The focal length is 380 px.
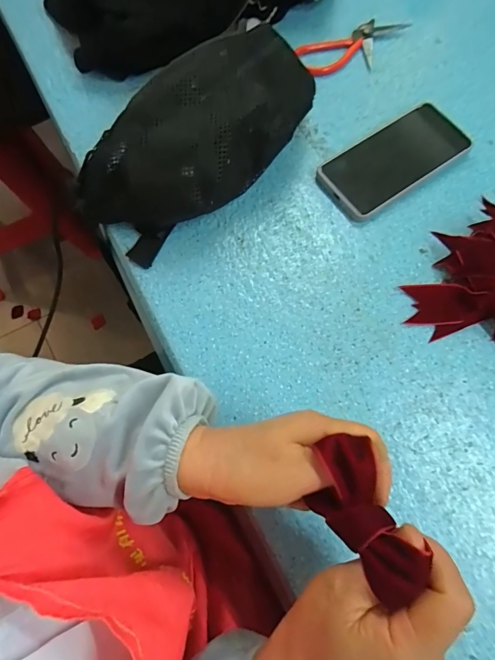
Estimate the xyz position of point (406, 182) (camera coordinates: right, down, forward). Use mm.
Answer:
(164, -152, 394)

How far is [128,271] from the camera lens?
0.378 m

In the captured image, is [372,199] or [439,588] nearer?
[439,588]

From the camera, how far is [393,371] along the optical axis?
347 millimetres

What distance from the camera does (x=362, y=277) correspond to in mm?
376

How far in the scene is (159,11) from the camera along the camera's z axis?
0.417 metres

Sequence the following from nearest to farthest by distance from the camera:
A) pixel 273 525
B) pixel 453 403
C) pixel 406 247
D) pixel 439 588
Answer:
pixel 439 588 < pixel 273 525 < pixel 453 403 < pixel 406 247

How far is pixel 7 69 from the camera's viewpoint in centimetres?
61.7

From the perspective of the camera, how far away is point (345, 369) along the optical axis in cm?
34.7

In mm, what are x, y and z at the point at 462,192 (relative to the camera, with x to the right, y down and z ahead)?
(229, -146, 406)

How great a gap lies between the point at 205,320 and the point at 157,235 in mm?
96

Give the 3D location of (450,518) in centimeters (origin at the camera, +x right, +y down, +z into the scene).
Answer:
(16.4, 15.2, 31.0)

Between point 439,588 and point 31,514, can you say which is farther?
point 31,514

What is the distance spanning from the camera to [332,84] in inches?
17.68

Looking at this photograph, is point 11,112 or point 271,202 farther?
point 11,112

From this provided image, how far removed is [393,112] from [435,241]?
16.9cm

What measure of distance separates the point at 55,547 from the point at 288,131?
367mm

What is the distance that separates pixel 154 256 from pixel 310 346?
176mm

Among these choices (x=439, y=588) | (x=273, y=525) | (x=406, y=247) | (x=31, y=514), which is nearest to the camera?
(x=439, y=588)

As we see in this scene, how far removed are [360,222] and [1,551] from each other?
384mm

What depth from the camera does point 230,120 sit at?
1.066ft

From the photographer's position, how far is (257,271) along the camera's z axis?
1.240ft

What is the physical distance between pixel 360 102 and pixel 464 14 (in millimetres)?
216
